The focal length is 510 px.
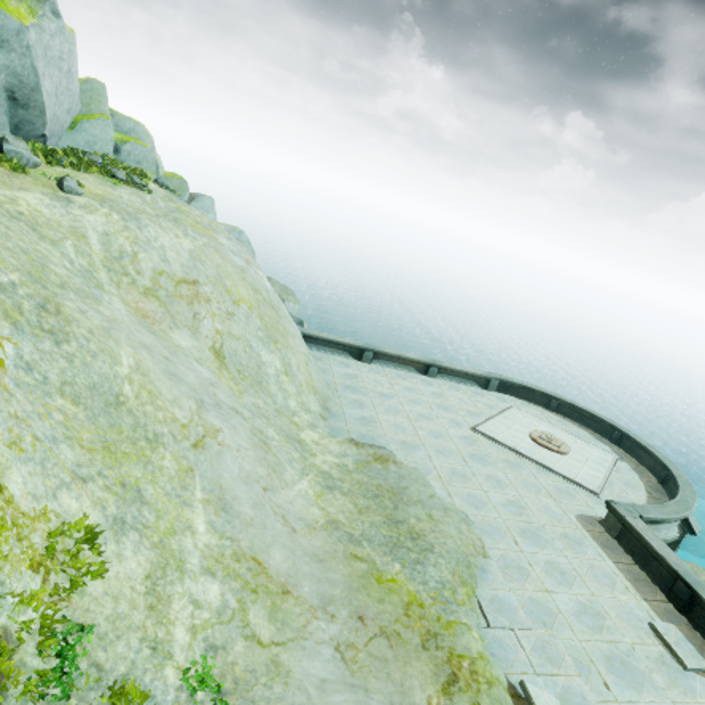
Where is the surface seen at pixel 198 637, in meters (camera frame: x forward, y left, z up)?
(8.11, 2.33, -4.40)

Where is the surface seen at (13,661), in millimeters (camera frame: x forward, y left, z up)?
(6246, 3834, -3543)

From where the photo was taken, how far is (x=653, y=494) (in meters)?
20.6

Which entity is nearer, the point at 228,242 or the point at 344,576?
the point at 344,576

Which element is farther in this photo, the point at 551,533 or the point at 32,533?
the point at 551,533

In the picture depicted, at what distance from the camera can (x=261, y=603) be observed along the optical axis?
911cm

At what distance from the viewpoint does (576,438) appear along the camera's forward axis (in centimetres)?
2420

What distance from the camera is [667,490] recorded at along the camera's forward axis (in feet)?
69.4

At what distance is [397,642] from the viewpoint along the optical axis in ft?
30.8

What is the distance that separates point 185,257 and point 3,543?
11.3 metres

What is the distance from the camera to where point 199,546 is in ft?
30.6

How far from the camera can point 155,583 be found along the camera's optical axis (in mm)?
8266

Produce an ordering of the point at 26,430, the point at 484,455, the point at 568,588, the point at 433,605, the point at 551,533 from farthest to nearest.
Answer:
the point at 484,455
the point at 551,533
the point at 568,588
the point at 433,605
the point at 26,430

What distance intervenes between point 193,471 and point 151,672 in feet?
12.5

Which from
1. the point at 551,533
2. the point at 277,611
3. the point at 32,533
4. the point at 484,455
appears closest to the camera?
the point at 32,533

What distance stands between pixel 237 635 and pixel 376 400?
13985 mm

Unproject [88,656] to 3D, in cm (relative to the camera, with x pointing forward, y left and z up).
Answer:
(709, 343, -402)

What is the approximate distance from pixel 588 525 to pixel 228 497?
1231 centimetres

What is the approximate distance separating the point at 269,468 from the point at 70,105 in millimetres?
16486

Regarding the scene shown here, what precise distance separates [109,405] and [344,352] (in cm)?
1689

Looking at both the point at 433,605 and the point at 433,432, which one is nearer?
the point at 433,605

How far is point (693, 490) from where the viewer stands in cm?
1974

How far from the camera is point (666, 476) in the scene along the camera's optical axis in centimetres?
2162
